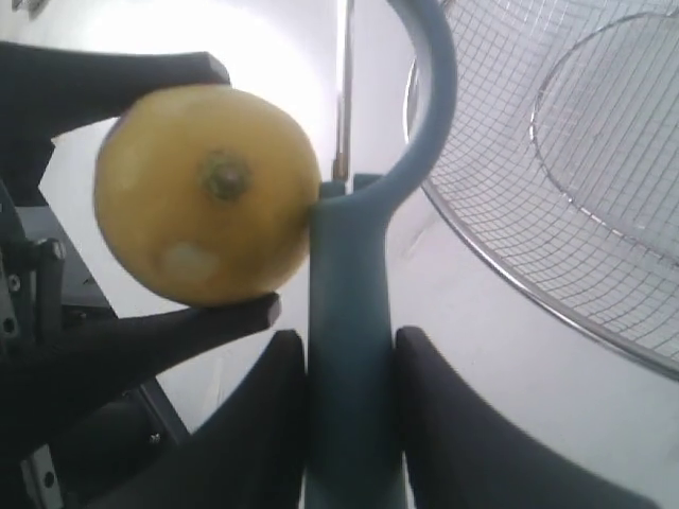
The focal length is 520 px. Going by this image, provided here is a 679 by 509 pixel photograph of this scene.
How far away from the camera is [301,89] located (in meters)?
0.48

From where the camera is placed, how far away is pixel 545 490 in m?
0.06

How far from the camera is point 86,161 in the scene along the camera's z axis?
781mm

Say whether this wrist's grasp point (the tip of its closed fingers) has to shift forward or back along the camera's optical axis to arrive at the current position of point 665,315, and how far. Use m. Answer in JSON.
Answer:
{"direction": "forward", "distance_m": 0.123}

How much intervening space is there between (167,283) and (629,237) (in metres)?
0.23

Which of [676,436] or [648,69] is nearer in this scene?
[676,436]

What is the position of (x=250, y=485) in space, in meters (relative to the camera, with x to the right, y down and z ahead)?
(-0.010, 0.030, 0.062)

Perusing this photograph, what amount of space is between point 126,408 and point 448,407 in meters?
0.45

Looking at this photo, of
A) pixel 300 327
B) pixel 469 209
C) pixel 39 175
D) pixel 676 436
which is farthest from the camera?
pixel 39 175

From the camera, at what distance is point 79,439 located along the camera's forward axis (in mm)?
414

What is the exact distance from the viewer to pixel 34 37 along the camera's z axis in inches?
43.75

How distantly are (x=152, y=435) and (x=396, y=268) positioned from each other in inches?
10.64

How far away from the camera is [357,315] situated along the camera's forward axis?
0.10 meters

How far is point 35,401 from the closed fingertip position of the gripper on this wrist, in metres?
0.07

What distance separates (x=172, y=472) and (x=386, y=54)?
0.40 m

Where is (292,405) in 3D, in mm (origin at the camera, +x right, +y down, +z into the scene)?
(-7, 28, 83)

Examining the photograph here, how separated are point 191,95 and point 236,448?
8.5cm

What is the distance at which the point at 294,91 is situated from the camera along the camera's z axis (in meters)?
0.48

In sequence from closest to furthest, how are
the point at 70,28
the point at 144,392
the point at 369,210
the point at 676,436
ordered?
the point at 369,210 → the point at 676,436 → the point at 144,392 → the point at 70,28

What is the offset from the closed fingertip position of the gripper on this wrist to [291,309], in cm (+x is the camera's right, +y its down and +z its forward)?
(-3.6, 2.8, 28.8)

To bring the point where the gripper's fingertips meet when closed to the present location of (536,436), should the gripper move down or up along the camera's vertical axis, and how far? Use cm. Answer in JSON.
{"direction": "down", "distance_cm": 7.1}

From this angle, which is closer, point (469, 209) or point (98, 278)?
point (469, 209)

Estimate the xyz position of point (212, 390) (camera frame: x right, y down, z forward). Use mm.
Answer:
(-106, 134, 444)

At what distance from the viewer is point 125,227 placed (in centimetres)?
11.9

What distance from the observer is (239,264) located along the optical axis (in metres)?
0.12

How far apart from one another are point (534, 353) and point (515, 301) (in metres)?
0.03

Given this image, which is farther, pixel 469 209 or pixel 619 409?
pixel 469 209
